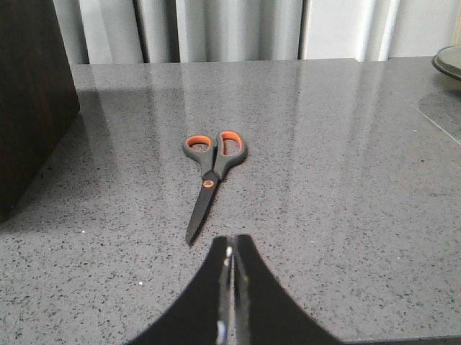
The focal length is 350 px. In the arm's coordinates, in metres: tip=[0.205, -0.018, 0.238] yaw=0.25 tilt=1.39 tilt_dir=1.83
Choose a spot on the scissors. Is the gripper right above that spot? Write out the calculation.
Scissors: at (215, 161)
Spot straight below the gripper: below the picture
Error right in the picture ≈ -0.024 m
Error up in the picture ≈ 0.271 m
Picture right, in the arm's axes = (cos(yaw), sin(yaw)) = (cos(0.25), sin(0.25)) = (0.969, 0.247)
Picture up, in the arm's axes = (-sin(yaw), cos(yaw)) = (-0.247, 0.969)
Move = error right · picture right + error up · picture up = -0.024 · (0.969, 0.247) + 0.271 · (-0.247, 0.969) = (-0.090, 0.257) m
Target = tip + move = (0.205, -0.018) + (-0.090, 0.257) = (0.115, 0.239) m
Distance to move = √((-0.090)² + 0.257²) = 0.272 m
Lined up (within 0.02 m)? 0.272 ≥ 0.02, so no
